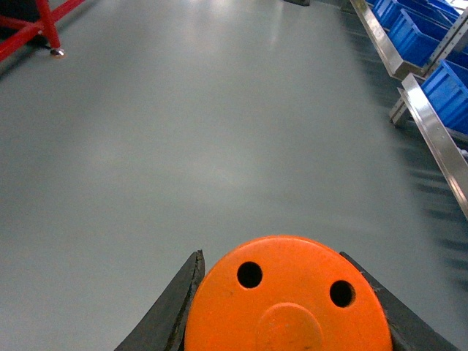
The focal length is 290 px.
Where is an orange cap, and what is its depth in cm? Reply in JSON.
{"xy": [281, 292], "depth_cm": 6.5}
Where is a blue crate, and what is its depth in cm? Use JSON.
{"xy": [446, 91], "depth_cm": 137.9}
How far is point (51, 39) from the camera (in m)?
1.682
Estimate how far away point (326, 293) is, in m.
0.077
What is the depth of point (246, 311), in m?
0.064
